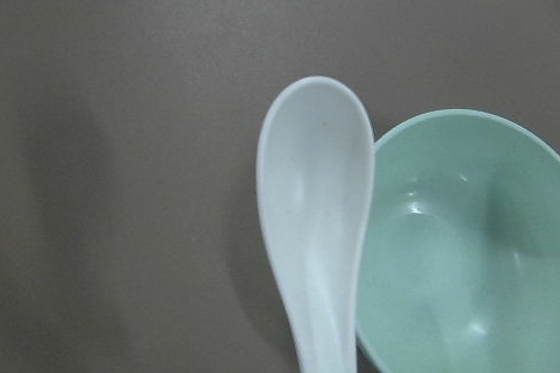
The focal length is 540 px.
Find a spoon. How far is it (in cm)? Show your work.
Position in the image: (314, 152)
Edges: (265, 242), (361, 242)
Size in pixels = 361 − 265 = 96 px
True size ≈ 2.8 cm
Distance = focal length × true size / size in pixels = 540 × 2.8 / 96 = 15.8 cm
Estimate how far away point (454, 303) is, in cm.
27.6
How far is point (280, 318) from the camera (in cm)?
25.8
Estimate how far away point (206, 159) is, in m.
0.27
